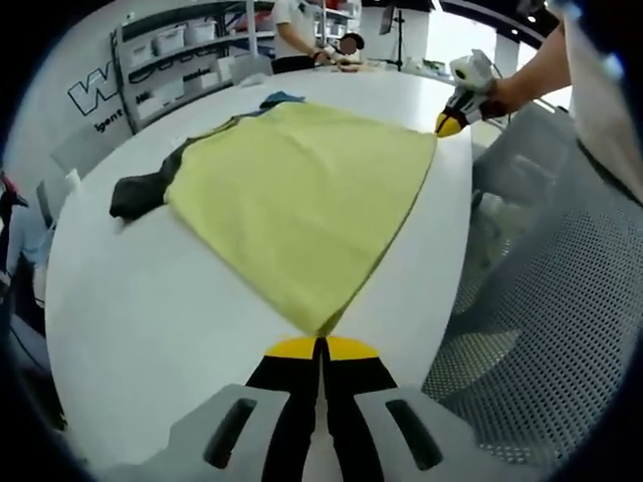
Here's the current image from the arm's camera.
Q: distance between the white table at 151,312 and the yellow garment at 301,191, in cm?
18.8 cm.
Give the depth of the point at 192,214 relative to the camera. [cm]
19.2 cm.
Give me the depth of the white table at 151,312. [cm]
12.9 cm.
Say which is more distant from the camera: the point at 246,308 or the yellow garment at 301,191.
The yellow garment at 301,191.
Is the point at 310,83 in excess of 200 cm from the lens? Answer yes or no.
No.
